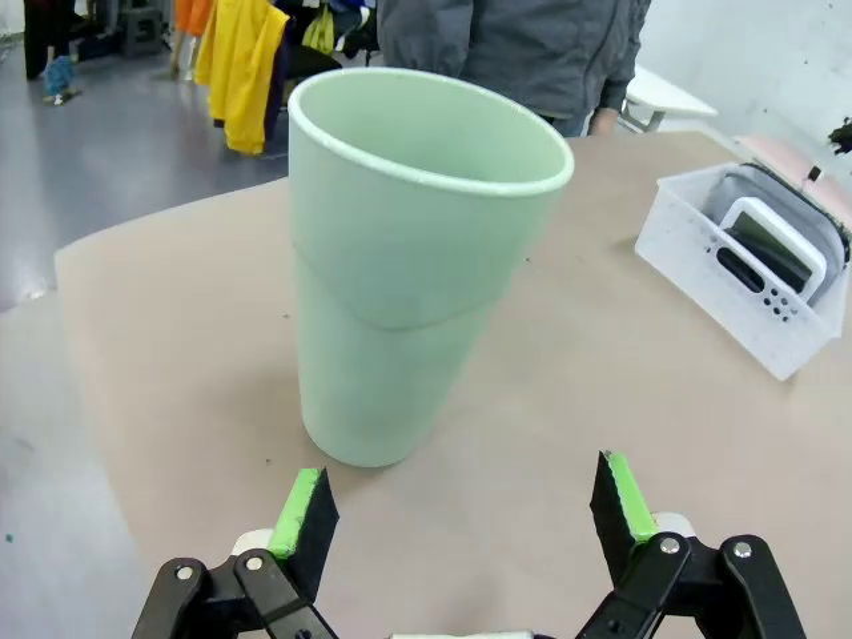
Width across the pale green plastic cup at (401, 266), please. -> 7.1 cm
